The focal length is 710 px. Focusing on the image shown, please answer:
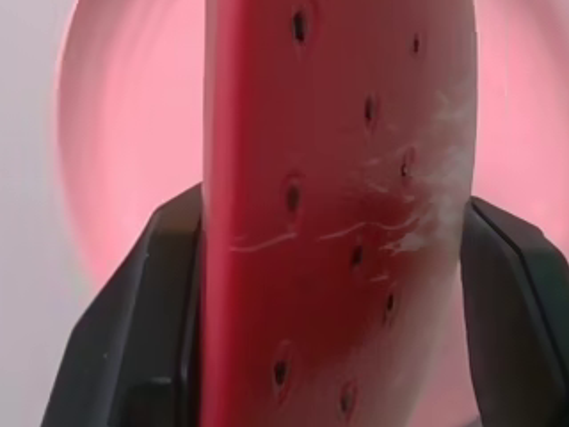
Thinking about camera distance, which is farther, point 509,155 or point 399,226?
point 509,155

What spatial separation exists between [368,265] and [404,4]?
3.6 cm

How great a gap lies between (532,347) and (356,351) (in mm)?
24

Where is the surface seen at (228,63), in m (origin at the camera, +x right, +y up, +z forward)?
(-0.006, 0.016, 0.072)

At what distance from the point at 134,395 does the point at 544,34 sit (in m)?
0.155

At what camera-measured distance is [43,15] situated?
283 mm

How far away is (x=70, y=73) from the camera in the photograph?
267 mm

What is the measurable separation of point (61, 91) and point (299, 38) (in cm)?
21.1

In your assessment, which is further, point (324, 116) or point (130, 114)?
point (130, 114)

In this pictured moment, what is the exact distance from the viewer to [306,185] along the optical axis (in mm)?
84

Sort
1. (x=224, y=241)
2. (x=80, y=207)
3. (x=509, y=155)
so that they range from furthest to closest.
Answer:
(x=80, y=207) > (x=509, y=155) > (x=224, y=241)

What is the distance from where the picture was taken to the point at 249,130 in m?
0.075

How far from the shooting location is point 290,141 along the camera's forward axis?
80mm

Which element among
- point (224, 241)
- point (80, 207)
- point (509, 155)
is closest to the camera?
point (224, 241)

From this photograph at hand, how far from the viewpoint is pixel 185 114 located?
24.8 centimetres

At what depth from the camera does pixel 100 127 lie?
26.5cm

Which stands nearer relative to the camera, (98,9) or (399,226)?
(399,226)

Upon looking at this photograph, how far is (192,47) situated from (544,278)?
0.173m

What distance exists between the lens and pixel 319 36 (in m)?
0.080

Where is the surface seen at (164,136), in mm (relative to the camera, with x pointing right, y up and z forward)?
(-44, 28, 254)

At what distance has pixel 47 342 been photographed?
1.023 feet

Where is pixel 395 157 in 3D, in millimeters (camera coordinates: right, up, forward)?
(16, 8, 98)

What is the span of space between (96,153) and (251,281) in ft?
0.657
